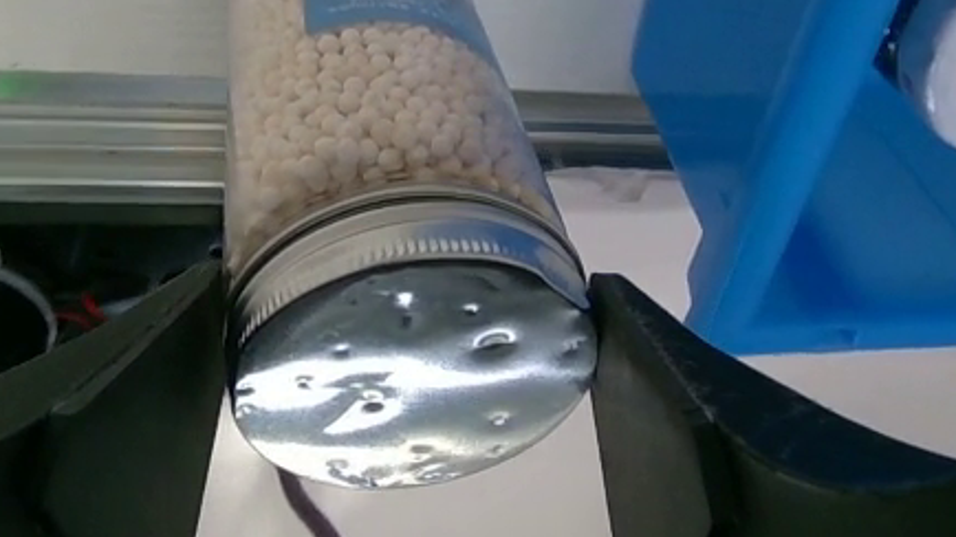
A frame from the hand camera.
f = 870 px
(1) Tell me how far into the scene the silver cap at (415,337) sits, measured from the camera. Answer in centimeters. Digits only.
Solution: 12.3
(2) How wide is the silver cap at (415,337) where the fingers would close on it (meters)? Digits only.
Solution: 0.044
